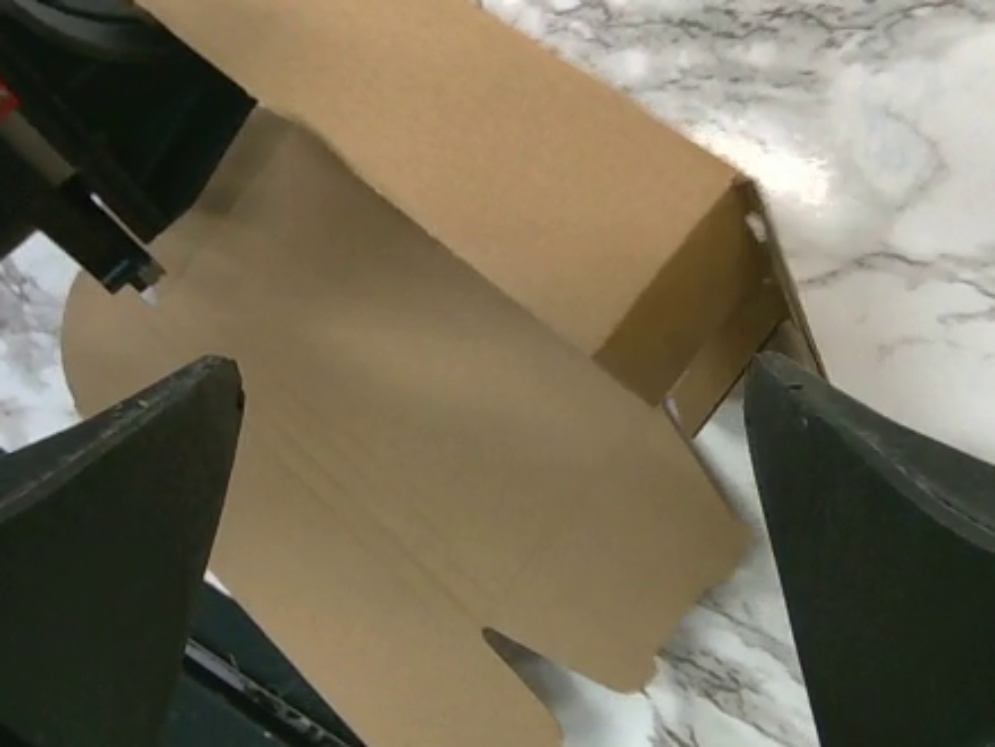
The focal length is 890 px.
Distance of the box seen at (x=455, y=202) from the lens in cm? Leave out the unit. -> 20.1
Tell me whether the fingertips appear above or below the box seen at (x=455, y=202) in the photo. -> below
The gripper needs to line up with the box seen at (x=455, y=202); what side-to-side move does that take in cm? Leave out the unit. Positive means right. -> -0.9
